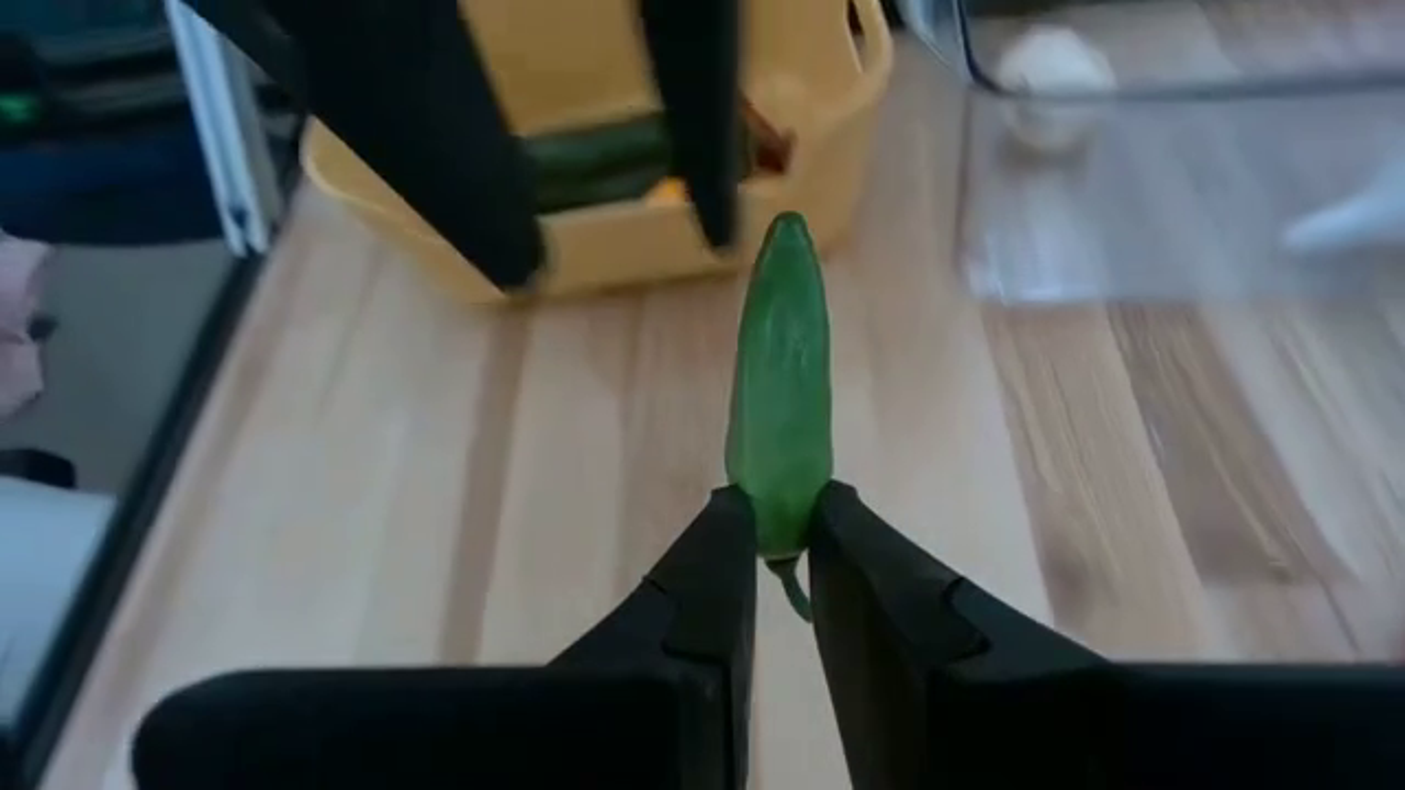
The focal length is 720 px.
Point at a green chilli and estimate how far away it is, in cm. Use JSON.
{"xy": [778, 429], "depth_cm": 10.5}
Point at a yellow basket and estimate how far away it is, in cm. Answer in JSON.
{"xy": [563, 47], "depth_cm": 33.5}
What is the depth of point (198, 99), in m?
0.333
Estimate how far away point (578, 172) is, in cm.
29.9
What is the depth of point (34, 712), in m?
0.240
